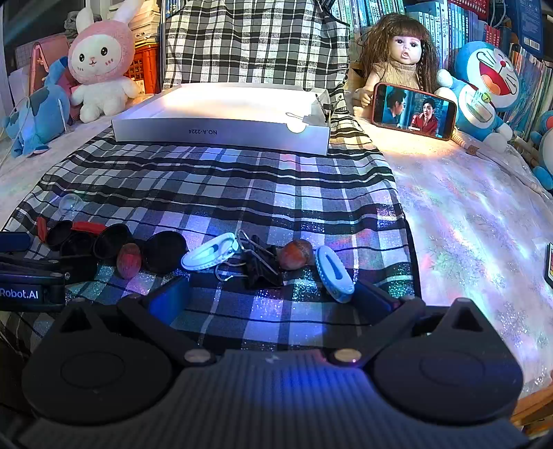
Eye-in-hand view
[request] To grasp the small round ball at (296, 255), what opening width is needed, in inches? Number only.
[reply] 0.7
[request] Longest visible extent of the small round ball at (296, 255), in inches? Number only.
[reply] 1.0
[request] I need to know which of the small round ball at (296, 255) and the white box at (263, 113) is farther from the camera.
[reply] white box
